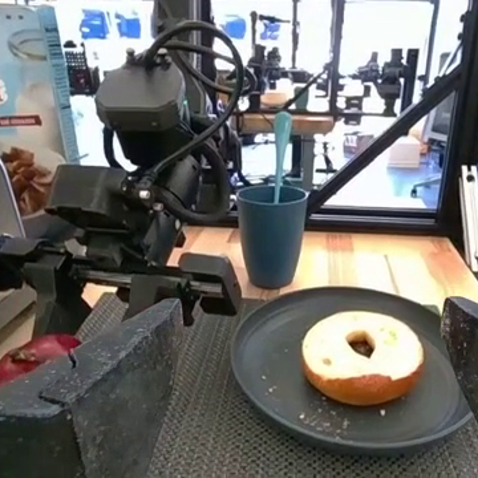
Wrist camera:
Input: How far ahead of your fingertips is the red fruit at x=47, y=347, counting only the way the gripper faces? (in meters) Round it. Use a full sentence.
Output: The red fruit at x=47, y=347 lies ahead of the gripper tips, along the gripper axis, by 0.12 m.
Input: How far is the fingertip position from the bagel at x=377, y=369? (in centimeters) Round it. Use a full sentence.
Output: The gap from the gripper tips to the bagel at x=377, y=369 is around 22 cm.
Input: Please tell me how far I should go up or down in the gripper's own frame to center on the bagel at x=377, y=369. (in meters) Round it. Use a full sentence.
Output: The up/down offset of the bagel at x=377, y=369 from the tool axis, in gripper coordinates, is 0.14 m down.
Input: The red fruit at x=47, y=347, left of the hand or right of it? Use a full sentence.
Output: To center on the red fruit at x=47, y=347, the arm must translate left.
